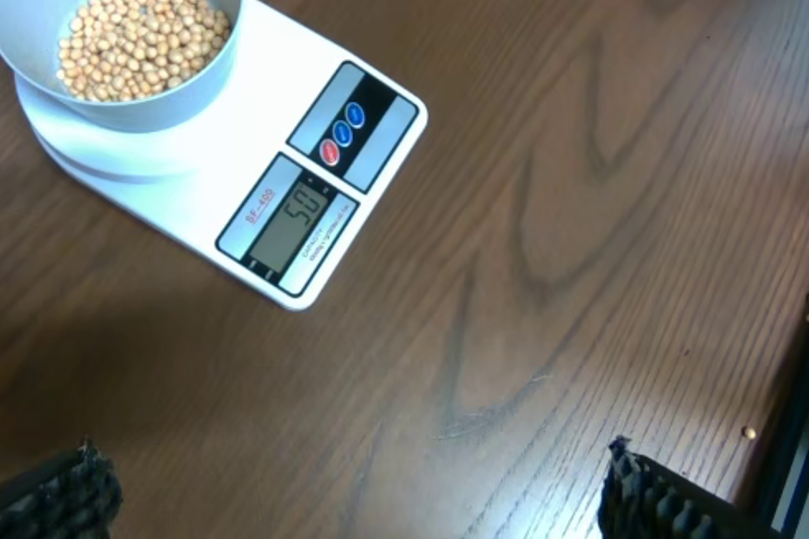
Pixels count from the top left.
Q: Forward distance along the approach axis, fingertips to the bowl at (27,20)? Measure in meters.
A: ~0.223 m
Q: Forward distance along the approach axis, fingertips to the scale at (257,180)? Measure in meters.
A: ~0.228 m
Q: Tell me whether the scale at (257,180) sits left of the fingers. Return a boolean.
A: True
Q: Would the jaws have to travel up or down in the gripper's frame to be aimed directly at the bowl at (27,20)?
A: Up
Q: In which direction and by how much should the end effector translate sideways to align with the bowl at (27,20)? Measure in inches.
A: 6.5 in left
